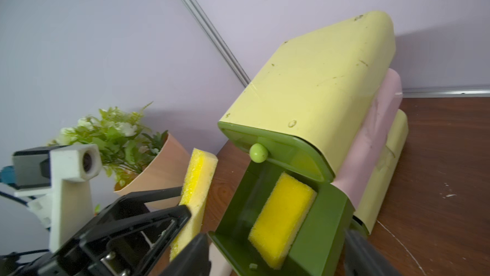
What's the distance between the gripper's fingertips and the yellow sponge at x=279, y=221 in inches? Reply in plain English.
Answer: The yellow sponge at x=279, y=221 is 9.3 in away.
